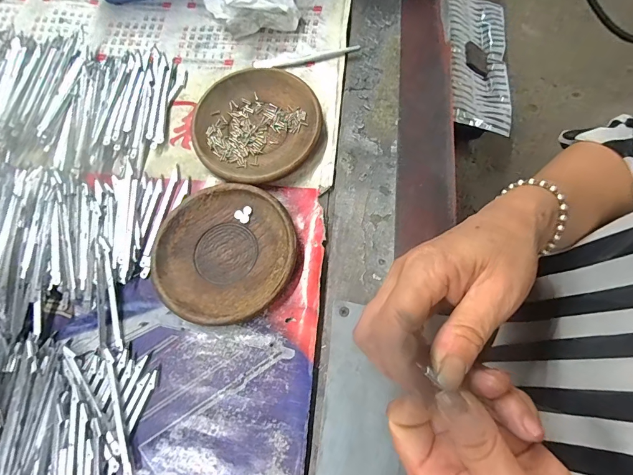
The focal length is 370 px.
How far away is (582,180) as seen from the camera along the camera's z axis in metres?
0.293

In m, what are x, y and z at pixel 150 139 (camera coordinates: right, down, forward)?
(-0.151, -0.089, 0.335)

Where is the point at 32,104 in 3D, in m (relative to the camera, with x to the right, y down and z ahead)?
(-0.258, -0.121, 0.335)

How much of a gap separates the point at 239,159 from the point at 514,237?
227 mm

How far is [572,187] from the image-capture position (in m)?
0.295

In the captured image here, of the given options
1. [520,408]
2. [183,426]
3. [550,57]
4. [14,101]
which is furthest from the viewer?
[550,57]

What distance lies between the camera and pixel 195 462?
10.48 inches

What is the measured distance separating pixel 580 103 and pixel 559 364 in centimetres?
104.6

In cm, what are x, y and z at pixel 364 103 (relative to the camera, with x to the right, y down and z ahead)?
(4.5, -12.6, 34.7)

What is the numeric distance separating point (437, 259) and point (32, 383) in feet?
1.000

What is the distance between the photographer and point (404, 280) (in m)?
0.191

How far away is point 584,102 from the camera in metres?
1.032

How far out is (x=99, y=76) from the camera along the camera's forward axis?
1.133 feet

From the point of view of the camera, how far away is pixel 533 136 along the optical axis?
1.017 m

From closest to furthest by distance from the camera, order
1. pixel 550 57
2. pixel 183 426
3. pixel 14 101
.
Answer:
pixel 183 426 < pixel 14 101 < pixel 550 57

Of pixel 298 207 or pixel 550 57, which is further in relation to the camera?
pixel 550 57

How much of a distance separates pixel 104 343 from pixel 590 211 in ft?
1.293

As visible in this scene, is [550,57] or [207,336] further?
[550,57]

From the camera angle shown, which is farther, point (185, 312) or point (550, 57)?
point (550, 57)

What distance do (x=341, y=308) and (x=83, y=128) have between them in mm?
282

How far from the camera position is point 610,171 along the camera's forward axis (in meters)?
0.285

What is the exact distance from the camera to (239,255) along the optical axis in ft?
0.999

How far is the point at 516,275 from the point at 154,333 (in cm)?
26.1
